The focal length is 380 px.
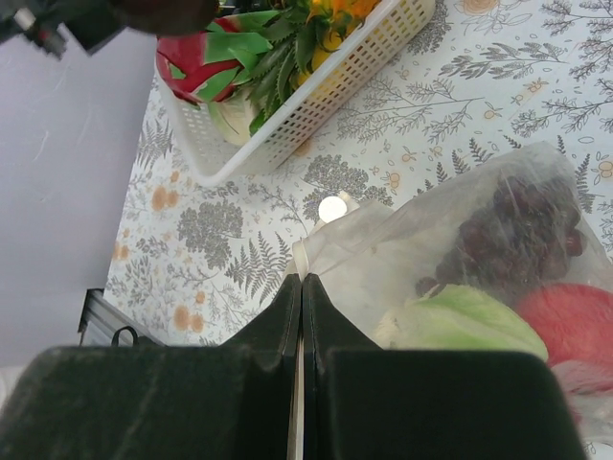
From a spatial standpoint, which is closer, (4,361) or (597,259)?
(597,259)

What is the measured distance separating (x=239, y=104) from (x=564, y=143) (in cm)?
33.5

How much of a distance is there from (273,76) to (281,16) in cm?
5.0

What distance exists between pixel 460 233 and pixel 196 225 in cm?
42.1

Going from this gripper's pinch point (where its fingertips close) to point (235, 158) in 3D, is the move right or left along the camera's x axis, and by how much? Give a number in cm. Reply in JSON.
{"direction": "left", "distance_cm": 7.6}

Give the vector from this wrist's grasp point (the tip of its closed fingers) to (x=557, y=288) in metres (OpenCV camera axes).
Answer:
(0.192, 0.022, 0.134)

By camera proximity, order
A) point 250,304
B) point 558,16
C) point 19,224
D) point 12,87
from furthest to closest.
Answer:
point 19,224
point 12,87
point 250,304
point 558,16

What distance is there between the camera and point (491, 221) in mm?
310

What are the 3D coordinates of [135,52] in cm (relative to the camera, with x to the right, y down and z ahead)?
(-33.9, -35.9, 73.6)

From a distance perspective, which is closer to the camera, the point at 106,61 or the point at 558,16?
the point at 558,16

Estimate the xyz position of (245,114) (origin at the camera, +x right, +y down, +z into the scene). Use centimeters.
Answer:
(-7.2, -14.2, 44.5)

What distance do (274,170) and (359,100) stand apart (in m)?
0.146

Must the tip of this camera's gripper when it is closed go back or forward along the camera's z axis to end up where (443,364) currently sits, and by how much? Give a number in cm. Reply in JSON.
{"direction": "back", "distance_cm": 11.5}

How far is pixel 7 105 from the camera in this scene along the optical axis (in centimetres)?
60.8

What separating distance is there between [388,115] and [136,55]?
0.578 m

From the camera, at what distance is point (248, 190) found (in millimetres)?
540

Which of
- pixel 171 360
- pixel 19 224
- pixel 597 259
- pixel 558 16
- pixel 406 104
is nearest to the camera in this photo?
pixel 171 360

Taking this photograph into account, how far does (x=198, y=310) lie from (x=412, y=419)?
581 millimetres

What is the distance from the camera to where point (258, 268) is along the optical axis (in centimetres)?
51.2

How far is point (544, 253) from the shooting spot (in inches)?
11.60

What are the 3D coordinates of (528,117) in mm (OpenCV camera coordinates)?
(201, -106, 338)

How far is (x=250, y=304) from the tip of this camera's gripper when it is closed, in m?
0.379

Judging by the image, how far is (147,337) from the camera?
0.646m

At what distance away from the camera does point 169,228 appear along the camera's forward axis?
646 millimetres

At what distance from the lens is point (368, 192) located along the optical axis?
1.397ft

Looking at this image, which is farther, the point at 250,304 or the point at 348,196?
the point at 250,304

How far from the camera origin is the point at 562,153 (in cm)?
31.9
